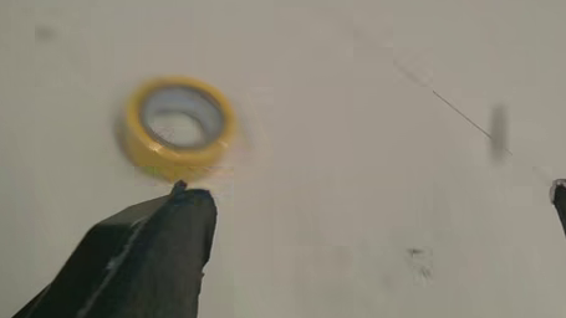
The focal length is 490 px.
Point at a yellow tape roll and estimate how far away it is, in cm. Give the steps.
Location: (180, 96)
Opposite edges: (125, 106), (225, 147)
Apparent span = √((225 − 125)² + (147 − 106)²) = 108 px
Real span ≈ 4.4 cm
Distance = focal length × real span / apparent span = 490 × 4.4 / 108 = 20.0 cm
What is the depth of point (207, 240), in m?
0.099
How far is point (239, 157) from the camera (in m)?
0.238
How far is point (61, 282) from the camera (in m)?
0.061
